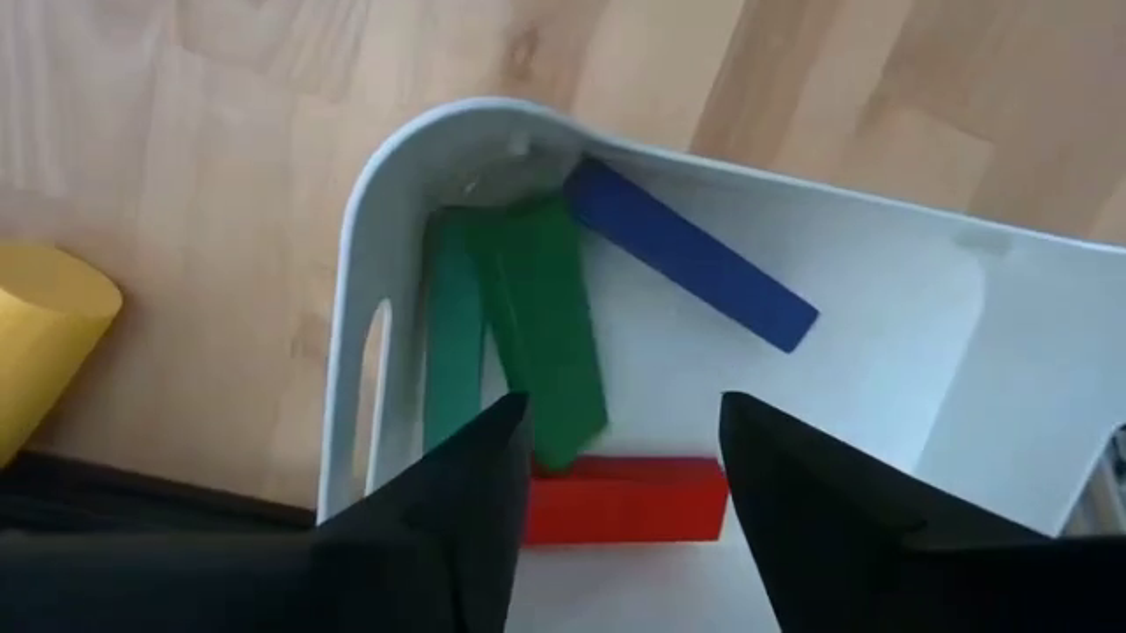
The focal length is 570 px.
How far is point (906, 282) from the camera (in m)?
0.185
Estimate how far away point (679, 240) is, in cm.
15.3
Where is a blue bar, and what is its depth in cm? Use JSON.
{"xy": [690, 255], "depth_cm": 15.5}
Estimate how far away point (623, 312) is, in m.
0.178
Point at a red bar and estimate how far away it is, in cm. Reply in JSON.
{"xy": [625, 502], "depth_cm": 18.2}
